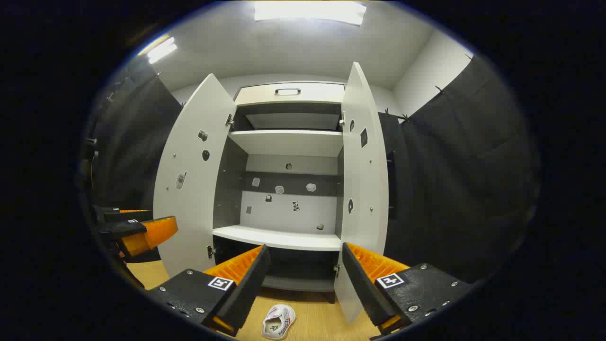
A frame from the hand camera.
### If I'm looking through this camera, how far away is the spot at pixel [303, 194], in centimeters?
75.3 cm.

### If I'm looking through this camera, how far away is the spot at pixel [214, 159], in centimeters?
47.7 cm.

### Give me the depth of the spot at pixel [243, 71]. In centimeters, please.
162.5 cm.

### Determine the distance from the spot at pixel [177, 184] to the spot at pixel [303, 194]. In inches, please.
22.4 in.

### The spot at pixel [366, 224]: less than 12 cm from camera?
No.

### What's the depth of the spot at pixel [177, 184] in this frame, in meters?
0.300 m.

